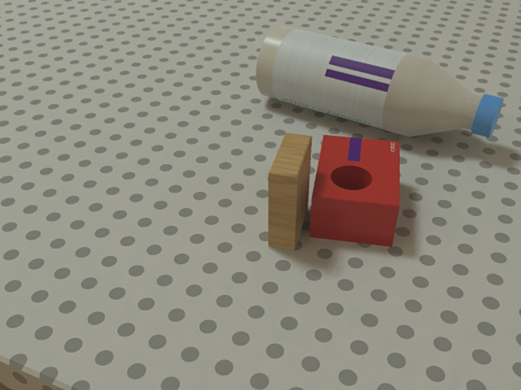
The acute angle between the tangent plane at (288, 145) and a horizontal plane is 0°.
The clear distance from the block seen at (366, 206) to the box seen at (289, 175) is 0.004 metres.
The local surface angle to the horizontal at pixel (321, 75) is 65°.
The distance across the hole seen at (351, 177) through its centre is 0.026 metres.
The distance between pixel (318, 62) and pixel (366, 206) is 0.152 metres.
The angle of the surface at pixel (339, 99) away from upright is 3°.
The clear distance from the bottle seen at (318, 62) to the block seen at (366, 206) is 0.040 metres.
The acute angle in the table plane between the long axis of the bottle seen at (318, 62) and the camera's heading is 59°.
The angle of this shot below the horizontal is 38°.
